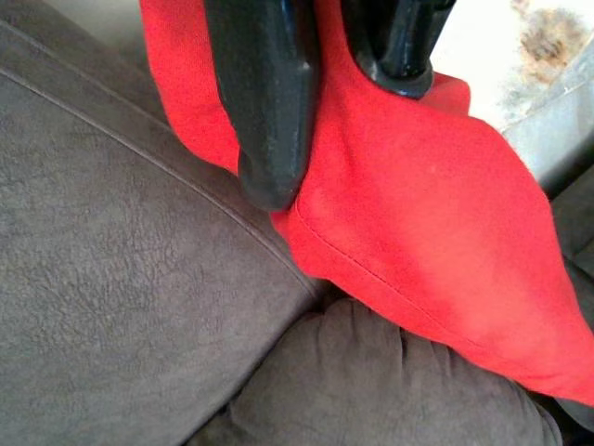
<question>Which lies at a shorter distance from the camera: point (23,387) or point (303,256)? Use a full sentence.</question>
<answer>Of the two, point (23,387) and point (303,256), the one nearest the camera is point (303,256).</answer>
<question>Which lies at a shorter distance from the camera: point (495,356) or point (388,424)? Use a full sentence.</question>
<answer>Of the two, point (495,356) and point (388,424), the one nearest the camera is point (495,356).</answer>
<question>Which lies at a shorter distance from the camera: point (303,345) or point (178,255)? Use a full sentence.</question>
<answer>Of the two, point (303,345) and point (178,255), the one nearest the camera is point (178,255).</answer>
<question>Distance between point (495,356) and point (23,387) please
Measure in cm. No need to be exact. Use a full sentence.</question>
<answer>A string stretched from point (495,356) to point (23,387) would measure 26 centimeters.</answer>
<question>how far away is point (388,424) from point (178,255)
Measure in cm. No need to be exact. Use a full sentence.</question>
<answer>distance from point (178,255) to point (388,424) is roughly 17 centimeters</answer>
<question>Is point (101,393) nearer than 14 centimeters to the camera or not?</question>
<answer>No.</answer>
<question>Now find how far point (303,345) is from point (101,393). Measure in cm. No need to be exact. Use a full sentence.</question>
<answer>Point (101,393) and point (303,345) sit about 14 centimeters from each other.</answer>
